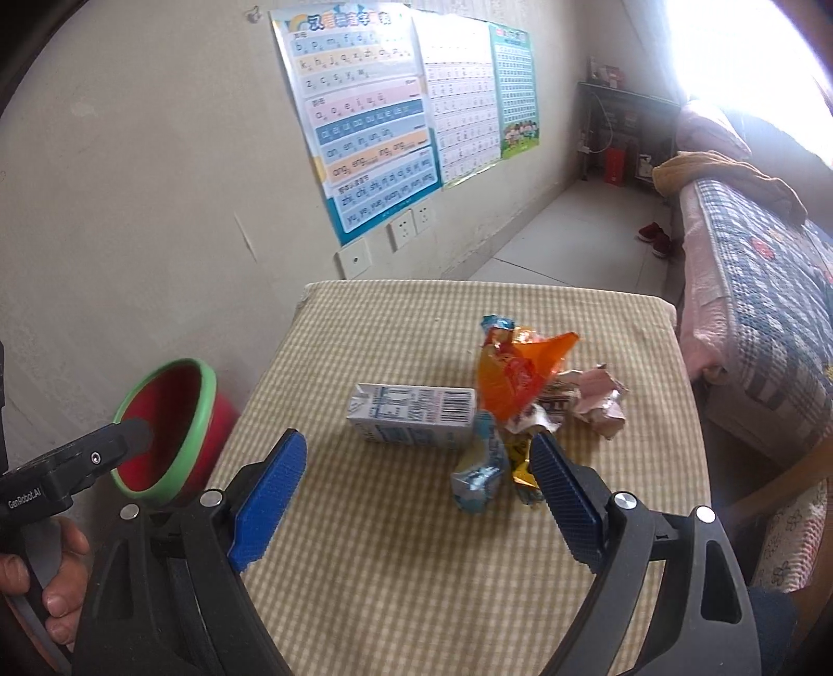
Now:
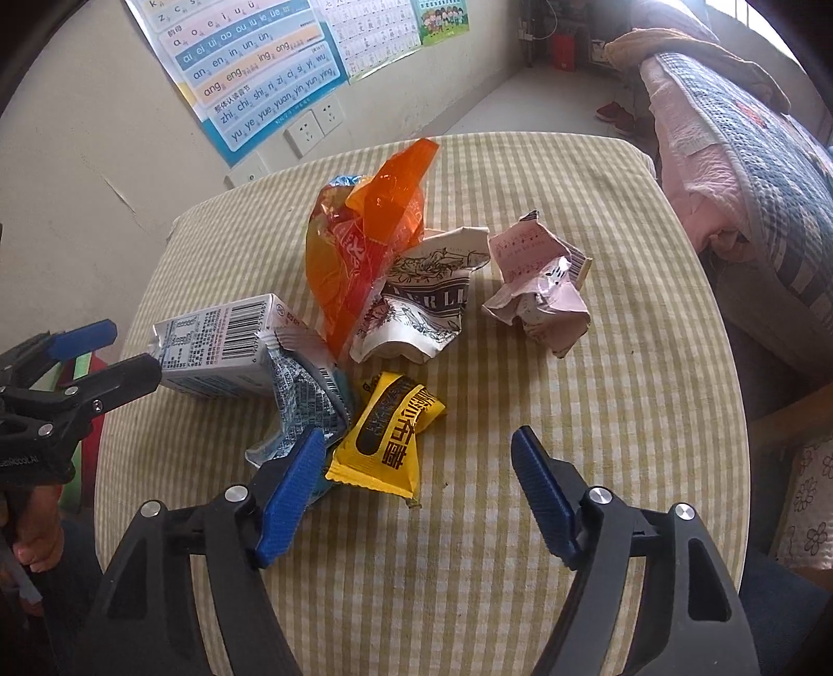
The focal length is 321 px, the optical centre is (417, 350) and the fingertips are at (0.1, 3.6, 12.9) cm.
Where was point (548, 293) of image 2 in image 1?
[607, 408]
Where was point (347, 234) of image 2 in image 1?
[519, 366]
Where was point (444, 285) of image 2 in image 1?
[556, 398]
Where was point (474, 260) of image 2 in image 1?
[571, 386]
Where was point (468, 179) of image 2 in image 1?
[560, 327]
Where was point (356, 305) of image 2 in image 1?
[522, 405]
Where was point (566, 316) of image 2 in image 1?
[613, 419]
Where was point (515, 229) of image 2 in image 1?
[592, 372]
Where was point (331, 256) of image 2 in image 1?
[497, 372]
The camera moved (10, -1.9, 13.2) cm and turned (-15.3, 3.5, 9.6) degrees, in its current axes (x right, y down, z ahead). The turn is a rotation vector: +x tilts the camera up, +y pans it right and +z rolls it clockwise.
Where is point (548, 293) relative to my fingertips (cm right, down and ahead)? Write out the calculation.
In image 1: (607, 408)
Lens distortion: too large to triangulate
Depth ~ 12.9 cm
Right of the camera ~ 5.7 cm
Down from the camera ~ -2.5 cm
From the fingertips = (right, down, depth) - fingertips = (5.7, -2.5, 12.9) - (0.1, 3.6, 12.9) = (5.6, -6.1, 0.0) cm
Between the fingers? no
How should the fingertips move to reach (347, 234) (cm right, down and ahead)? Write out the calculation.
In image 1: (519, 366)
Lens distortion: too large to triangulate
Depth ~ 13.7 cm
Right of the camera ~ -3.2 cm
Down from the camera ~ -5.3 cm
From the fingertips = (right, down, depth) - fingertips = (-3.2, -5.3, 13.7) - (0.1, 3.6, 12.9) = (-3.3, -8.9, 0.8) cm
Between the fingers? no
